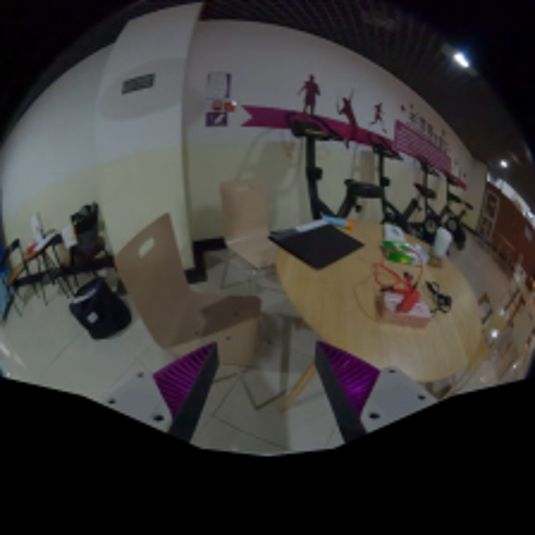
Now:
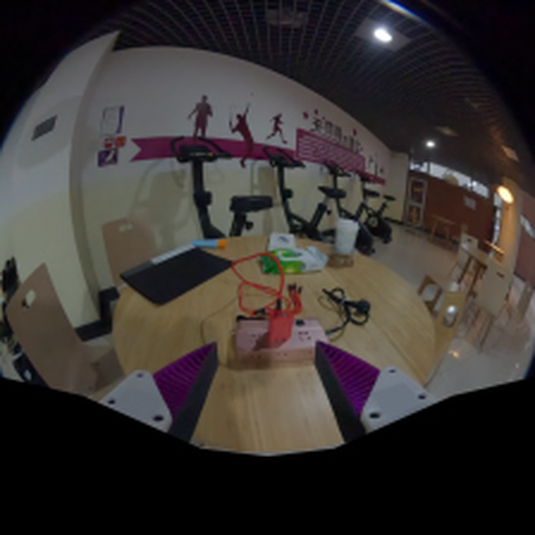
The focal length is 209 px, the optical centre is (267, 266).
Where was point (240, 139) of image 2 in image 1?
[345, 121]
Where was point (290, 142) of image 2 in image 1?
[389, 131]
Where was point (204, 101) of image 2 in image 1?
[311, 80]
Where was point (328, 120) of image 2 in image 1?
[422, 117]
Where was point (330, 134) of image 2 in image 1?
[423, 131]
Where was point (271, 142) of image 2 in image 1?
[372, 128]
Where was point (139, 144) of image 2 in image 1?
[250, 112]
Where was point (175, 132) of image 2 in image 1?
[285, 106]
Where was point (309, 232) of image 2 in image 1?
[400, 223]
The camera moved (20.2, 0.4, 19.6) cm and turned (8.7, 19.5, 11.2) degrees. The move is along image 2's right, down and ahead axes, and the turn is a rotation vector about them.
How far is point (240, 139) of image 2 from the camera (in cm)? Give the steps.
Same point in image 1: (345, 121)
Lens distortion: too large to triangulate
Depth by eye ≈ 206.0 cm
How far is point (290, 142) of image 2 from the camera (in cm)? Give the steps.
Same point in image 1: (389, 131)
Lens distortion: too large to triangulate
Depth by eye ≈ 254.7 cm
